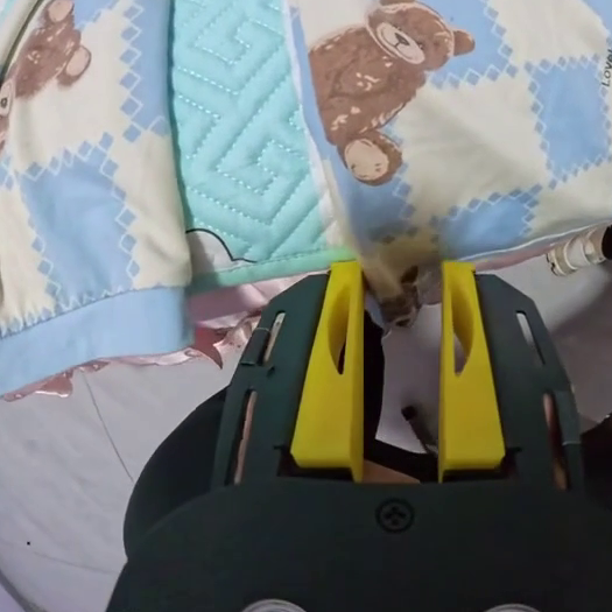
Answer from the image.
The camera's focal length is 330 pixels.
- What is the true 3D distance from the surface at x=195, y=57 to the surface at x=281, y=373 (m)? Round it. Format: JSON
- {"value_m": 0.15}
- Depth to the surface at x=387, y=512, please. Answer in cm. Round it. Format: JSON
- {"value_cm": 5}
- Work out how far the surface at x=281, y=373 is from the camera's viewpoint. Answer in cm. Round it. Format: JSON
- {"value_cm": 9}
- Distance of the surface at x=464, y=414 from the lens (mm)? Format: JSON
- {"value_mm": 67}
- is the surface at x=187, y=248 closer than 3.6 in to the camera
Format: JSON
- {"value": false}
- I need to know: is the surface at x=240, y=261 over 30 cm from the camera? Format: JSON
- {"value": false}
